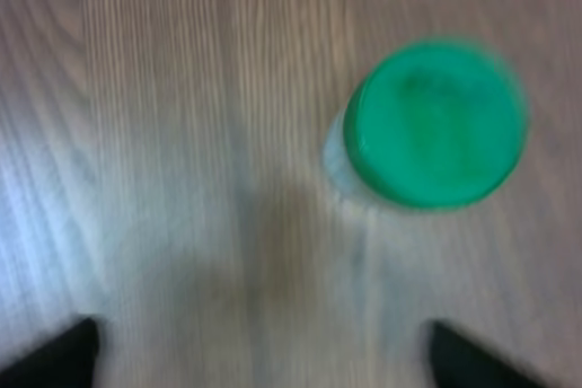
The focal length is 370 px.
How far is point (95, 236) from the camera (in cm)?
21.8
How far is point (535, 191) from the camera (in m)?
0.221
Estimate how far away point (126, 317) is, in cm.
21.7
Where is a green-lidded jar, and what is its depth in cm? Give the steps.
Location: (426, 141)
Edges: (413, 206), (444, 39)
Apparent size = √((444 − 413)² + (206 − 39)²) = 170 px
Real size ≈ 6.5 cm
Depth = focal length × real size ÷ apparent size = 370 × 6.5 ÷ 170 = 14.1 cm
